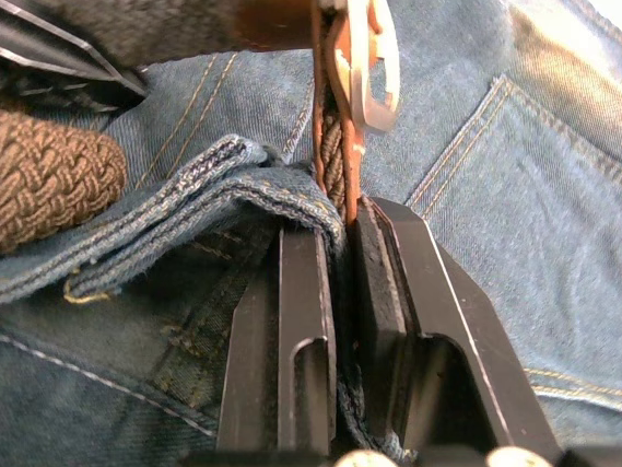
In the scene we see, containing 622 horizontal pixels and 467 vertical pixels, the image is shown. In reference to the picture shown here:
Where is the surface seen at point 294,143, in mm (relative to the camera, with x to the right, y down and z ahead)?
(-5, -30, 141)

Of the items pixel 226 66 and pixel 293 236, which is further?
pixel 226 66

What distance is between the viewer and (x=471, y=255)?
0.130 metres

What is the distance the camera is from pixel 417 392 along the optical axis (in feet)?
0.212

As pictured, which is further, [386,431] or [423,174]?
[423,174]

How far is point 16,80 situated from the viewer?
0.102m

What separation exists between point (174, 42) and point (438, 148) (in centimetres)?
8.6

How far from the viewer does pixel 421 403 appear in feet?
0.213

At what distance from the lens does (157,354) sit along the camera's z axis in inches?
3.90

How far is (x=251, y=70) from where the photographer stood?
145 millimetres

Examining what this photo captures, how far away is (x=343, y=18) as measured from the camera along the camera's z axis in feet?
0.251

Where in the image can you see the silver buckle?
(366, 49)

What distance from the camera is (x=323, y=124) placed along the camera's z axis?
0.081 metres

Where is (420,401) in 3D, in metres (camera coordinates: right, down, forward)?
(0.016, 0.025, 0.065)

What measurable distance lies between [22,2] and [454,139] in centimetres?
12.7

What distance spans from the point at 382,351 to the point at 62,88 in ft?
0.346

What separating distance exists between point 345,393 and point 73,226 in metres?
0.064
